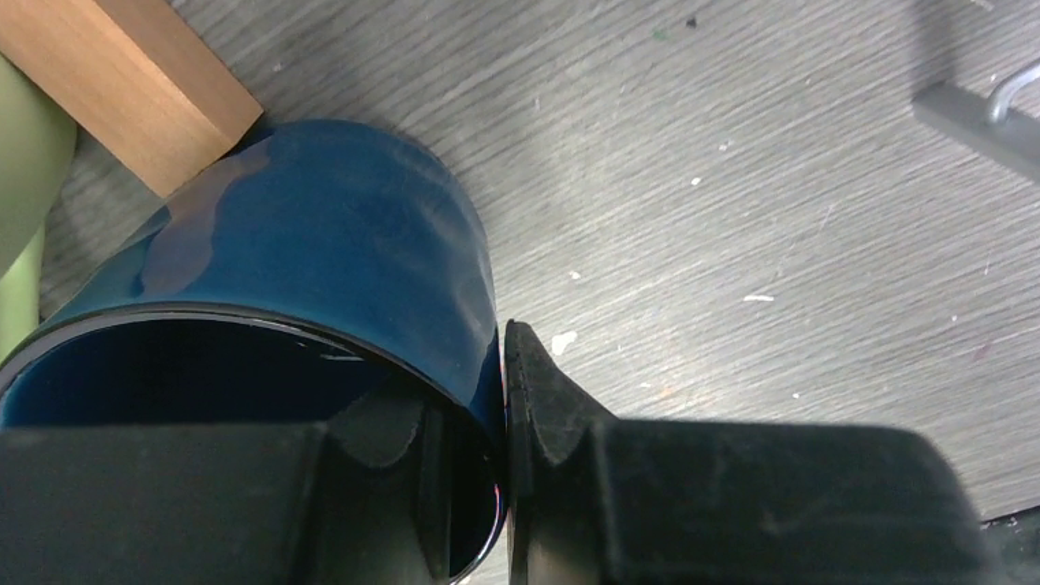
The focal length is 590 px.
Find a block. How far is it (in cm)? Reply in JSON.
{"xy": [71, 14], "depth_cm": 11.6}
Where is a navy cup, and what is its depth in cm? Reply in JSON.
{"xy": [297, 287], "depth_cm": 8.6}
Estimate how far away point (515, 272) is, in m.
0.182
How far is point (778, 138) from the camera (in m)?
0.161
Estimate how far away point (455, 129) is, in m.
0.157
